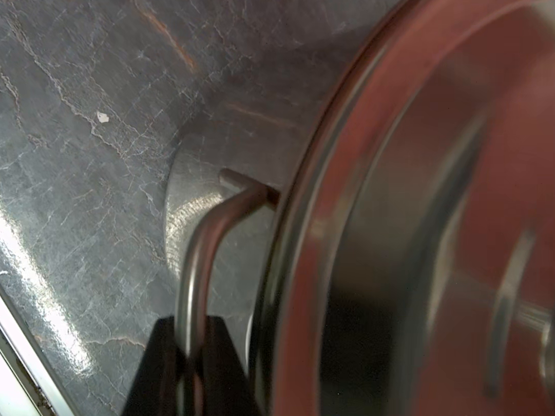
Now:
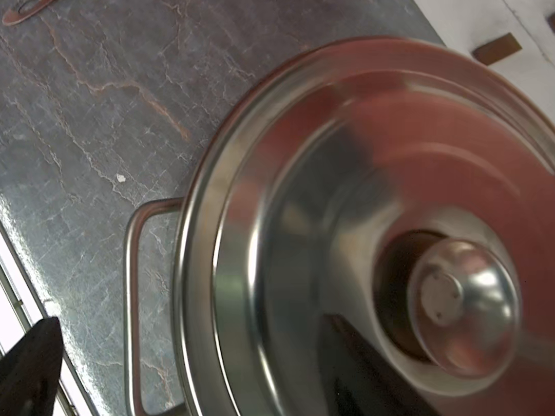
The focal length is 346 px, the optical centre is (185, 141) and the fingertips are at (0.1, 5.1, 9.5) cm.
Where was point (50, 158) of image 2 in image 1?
[1, 84]
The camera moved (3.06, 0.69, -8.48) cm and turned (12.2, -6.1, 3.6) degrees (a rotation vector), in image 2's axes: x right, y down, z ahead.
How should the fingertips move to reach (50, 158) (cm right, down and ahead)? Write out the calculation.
Same point in image 1: (1, 84)
Lens distortion: small, but non-square pixels can throw off triangulation
Estimated depth ≈ 33.0 cm
Right of the camera = (x − centre x) × depth / focal length = (50 − 185) × 33.0 / 346 = -12.9 cm
Down from the camera = (y − centre y) × depth / focal length = (158 − 141) × 33.0 / 346 = 1.6 cm
Offset = (right, down, depth) − fingertips = (-12.9, 1.6, 33.0) − (0.1, 5.1, 9.5) = (-13.0, -3.5, 23.5) cm
Is that point where the fingertips would close? no
